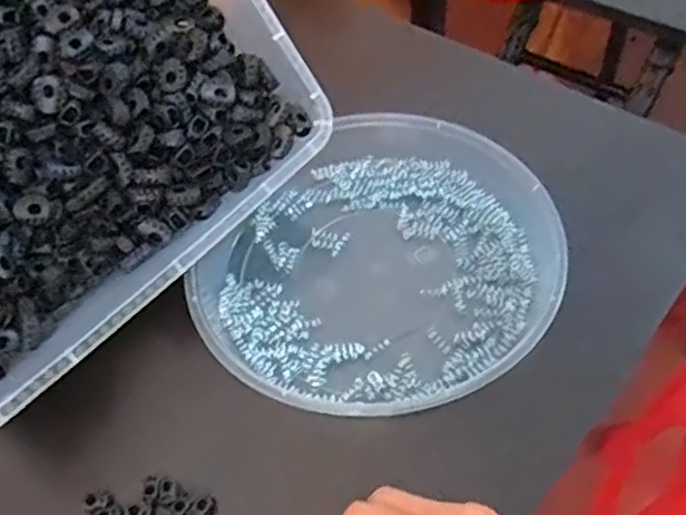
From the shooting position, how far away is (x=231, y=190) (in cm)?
43.4

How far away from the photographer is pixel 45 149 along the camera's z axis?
1.352 feet

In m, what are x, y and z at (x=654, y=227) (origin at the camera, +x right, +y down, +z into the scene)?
(0.265, -0.025, 0.572)

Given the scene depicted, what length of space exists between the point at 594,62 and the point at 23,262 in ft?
2.142

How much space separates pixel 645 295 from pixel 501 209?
8.64 inches

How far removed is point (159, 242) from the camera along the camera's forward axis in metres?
0.419

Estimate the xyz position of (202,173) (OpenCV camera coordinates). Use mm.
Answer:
(-89, -53, 427)

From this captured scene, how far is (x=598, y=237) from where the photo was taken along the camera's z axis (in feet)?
1.995

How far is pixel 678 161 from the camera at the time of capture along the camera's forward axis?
529 mm

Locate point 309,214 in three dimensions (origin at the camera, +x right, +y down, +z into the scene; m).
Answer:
(-0.024, -0.031, 0.488)

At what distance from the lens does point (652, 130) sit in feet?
1.742

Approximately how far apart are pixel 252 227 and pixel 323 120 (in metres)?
0.093

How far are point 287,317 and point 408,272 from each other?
86 millimetres

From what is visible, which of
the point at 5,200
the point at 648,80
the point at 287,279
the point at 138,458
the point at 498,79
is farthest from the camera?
the point at 648,80

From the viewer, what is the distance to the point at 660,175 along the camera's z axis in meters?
0.545

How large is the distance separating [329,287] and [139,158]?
14.4cm

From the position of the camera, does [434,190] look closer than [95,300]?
No

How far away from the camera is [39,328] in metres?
0.382

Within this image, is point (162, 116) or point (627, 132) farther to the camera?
point (627, 132)

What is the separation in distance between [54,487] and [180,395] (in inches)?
4.42

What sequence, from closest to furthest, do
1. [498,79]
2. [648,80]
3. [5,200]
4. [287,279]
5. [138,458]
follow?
1. [5,200]
2. [287,279]
3. [138,458]
4. [498,79]
5. [648,80]

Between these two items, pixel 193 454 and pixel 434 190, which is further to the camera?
pixel 193 454

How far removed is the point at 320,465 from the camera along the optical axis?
1.898ft
